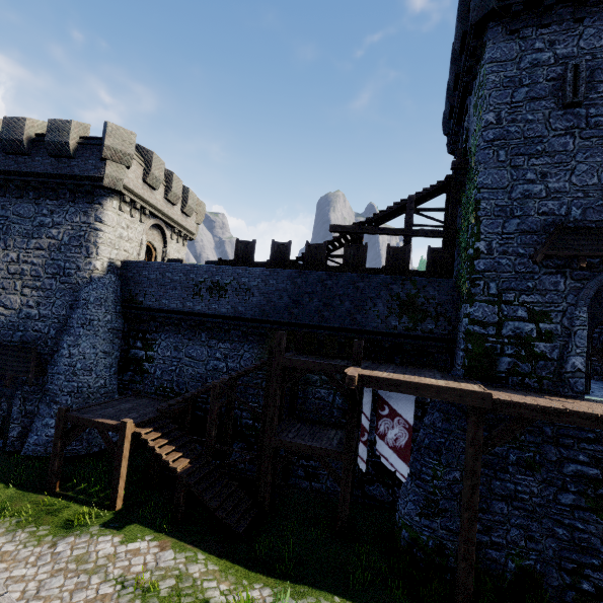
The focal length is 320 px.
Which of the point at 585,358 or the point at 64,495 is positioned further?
the point at 64,495

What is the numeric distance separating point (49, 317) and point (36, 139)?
369 inches

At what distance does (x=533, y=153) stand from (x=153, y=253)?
21.7 metres

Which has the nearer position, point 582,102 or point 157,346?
point 582,102

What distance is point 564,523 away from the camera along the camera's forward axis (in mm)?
9698

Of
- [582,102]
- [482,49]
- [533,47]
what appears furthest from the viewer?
[482,49]

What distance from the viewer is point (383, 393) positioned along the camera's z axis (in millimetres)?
10097

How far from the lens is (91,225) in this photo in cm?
1713

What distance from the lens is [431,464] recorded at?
10.9 meters

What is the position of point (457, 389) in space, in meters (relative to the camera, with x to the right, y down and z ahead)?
(4.39, 2.49, 9.11)

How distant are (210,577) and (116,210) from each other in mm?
17144

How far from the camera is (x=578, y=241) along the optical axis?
1071 cm

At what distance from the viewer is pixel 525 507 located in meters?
10.1

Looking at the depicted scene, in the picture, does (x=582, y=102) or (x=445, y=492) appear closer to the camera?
(x=445, y=492)

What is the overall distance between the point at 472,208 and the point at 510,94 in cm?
439

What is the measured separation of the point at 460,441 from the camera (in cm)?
1080

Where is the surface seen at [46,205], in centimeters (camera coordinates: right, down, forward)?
(-1369, -514, 1740)

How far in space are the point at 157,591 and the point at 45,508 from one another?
6.30 m

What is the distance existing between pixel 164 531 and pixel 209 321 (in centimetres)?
905

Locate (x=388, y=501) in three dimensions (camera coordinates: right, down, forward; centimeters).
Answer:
(390, 894, 1444)

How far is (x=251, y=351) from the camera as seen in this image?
16646mm

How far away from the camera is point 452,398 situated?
9.13 meters

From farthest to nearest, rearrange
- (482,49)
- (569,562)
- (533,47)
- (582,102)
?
(482,49) > (533,47) > (582,102) > (569,562)
